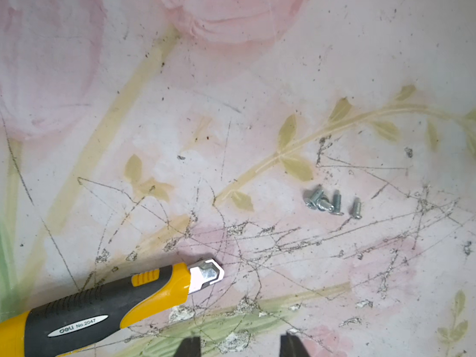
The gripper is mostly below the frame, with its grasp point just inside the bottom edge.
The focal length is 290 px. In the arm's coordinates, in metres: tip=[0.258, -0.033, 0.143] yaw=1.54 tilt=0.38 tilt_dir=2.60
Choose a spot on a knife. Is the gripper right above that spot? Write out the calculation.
Knife: at (102, 314)
Going straight down, the gripper lands at: (208, 236)
Error right in the picture ≈ -0.074 m
Error up in the picture ≈ -0.041 m
Picture right, in the arm's axes = (cos(yaw), sin(yaw)) = (cos(1.54), sin(1.54)) = (0.031, 1.000)
Picture up, in the arm's axes = (-sin(yaw), cos(yaw)) = (-1.000, 0.031)
Move = error right · picture right + error up · picture up = -0.074 · (0.031, 1.000) + (-0.041) · (-1.000, 0.031) = (0.039, -0.075) m
New position = tip + move = (0.258, -0.033) + (0.039, -0.075) = (0.297, -0.108) m
Length of the move = √(0.039² + (-0.075)²) = 0.085 m
Lined up (within 0.02 m)? 0.085 ≥ 0.02, so no
